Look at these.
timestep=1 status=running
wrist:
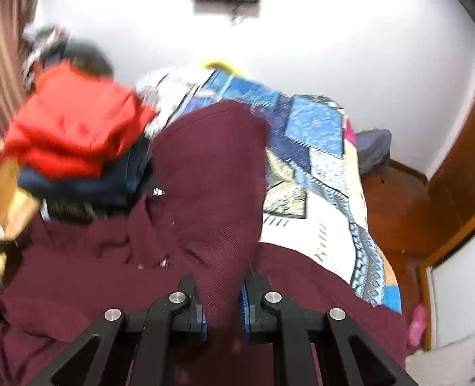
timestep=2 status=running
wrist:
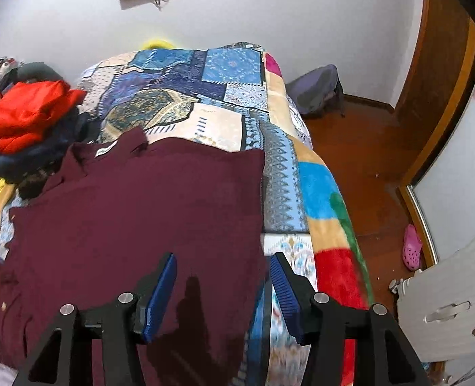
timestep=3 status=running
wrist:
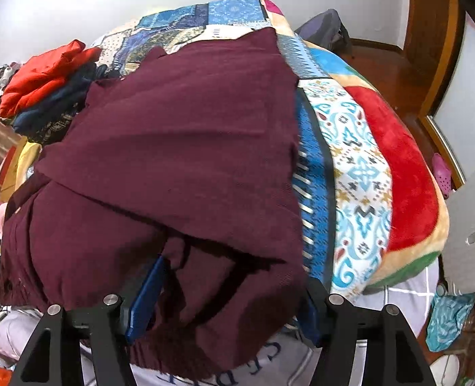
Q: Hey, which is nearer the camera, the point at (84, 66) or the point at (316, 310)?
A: The point at (316, 310).
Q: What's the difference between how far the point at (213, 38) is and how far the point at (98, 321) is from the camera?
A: About 22.2 cm.
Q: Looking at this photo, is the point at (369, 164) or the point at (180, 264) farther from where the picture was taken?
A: The point at (369, 164).
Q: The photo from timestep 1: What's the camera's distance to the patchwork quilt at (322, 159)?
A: About 56.5 cm.
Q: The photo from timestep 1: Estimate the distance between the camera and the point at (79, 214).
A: About 30.8 cm.
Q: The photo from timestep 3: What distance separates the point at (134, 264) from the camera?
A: About 10.1 cm.
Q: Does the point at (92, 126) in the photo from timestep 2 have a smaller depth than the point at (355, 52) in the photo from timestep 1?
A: Yes.
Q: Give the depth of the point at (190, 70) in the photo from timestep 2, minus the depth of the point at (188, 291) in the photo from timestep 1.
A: 51.7 cm.
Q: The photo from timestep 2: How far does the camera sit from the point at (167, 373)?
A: About 10.2 cm.
